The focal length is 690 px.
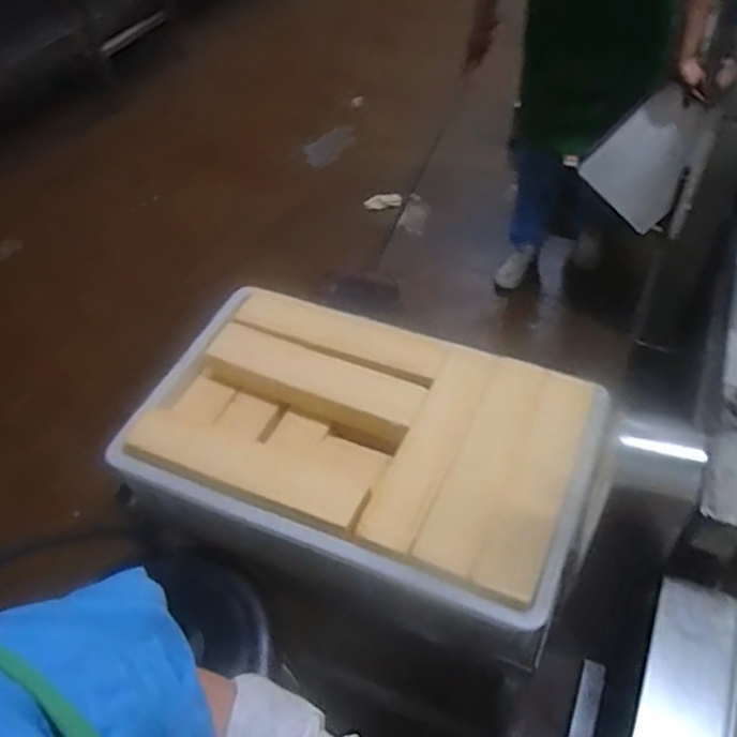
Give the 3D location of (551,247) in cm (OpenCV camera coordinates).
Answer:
(57.9, -38.2, 217.8)

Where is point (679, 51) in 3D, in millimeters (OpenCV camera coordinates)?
(710, -722, 1568)

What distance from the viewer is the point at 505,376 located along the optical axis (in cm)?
101.3

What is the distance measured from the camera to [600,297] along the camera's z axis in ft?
6.835

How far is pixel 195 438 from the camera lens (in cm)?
100.7

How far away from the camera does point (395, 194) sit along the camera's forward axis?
7.971 feet

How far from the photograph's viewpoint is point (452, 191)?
7.438 feet

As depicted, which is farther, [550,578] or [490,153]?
[490,153]

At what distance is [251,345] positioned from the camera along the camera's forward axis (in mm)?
1098

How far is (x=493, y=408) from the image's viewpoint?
3.157ft

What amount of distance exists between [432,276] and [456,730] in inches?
54.79

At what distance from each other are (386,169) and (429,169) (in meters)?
0.345

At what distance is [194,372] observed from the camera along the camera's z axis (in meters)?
1.093

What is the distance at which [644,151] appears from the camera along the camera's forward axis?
5.807ft

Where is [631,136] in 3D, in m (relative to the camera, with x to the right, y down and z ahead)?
(0.679, -0.599, 1.774)

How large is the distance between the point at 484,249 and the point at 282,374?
52.95 inches

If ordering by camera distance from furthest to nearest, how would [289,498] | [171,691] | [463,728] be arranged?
[463,728]
[289,498]
[171,691]

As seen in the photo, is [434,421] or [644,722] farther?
[434,421]

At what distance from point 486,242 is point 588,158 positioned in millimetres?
456

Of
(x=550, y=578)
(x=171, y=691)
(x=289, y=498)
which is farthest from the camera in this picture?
(x=289, y=498)

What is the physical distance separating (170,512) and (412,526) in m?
0.381

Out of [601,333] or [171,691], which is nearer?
[171,691]

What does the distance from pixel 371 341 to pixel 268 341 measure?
166mm
